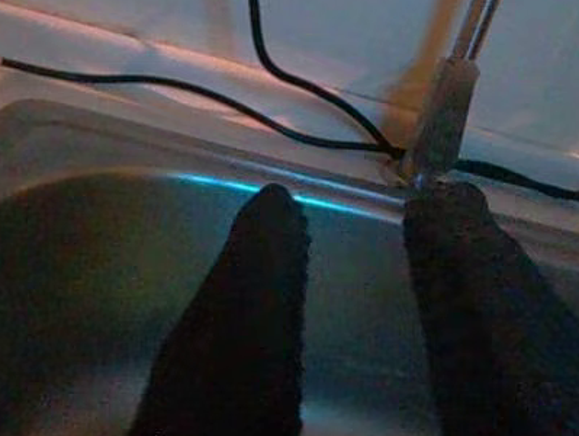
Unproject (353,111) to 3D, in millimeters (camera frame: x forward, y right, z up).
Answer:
(401, 44, 74)

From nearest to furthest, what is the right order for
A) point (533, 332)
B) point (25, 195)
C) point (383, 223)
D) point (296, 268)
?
point (533, 332) < point (296, 268) < point (25, 195) < point (383, 223)

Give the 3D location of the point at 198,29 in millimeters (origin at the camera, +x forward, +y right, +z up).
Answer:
(398, -63, 129)

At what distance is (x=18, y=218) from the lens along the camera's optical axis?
0.28 metres

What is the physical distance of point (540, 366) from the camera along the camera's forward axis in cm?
6.1

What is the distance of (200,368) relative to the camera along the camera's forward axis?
0.07 m

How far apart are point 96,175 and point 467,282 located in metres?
0.27

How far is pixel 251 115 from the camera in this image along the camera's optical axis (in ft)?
1.35

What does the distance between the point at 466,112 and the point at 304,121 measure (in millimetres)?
119

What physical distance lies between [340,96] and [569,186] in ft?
0.63

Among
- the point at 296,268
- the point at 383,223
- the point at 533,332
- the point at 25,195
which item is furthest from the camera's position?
the point at 383,223

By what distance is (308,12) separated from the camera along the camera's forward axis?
1.262 ft

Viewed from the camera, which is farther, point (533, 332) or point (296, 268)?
point (296, 268)

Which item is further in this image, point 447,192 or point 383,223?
point 383,223

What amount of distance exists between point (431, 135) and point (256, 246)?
0.934ft

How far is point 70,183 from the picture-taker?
30.5cm

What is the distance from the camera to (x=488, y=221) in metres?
0.09

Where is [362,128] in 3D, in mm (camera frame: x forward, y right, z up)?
(415, 51, 64)

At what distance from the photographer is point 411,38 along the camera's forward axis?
39.3cm

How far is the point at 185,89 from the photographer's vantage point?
411 mm

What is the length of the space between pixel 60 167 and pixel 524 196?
0.31 meters

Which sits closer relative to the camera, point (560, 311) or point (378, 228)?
point (560, 311)

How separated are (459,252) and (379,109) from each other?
0.35 meters
